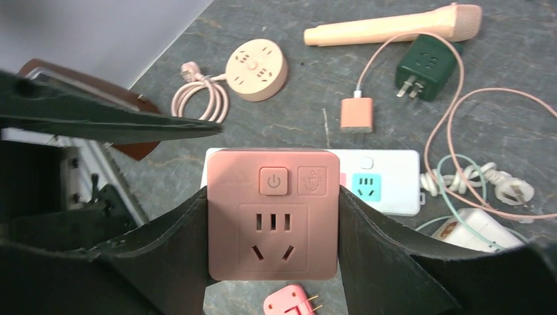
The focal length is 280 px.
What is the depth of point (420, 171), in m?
0.341
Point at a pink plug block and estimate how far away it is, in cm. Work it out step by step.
Location: (287, 302)
Endpoints: (265, 299), (307, 299)
Apparent span = 307 - 265 = 42 px
True span: about 5.5 cm
Distance = focal length * true span / apparent span = 280 * 5.5 / 42 = 36.7 cm
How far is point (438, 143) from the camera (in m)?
0.365
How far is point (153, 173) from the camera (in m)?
0.503
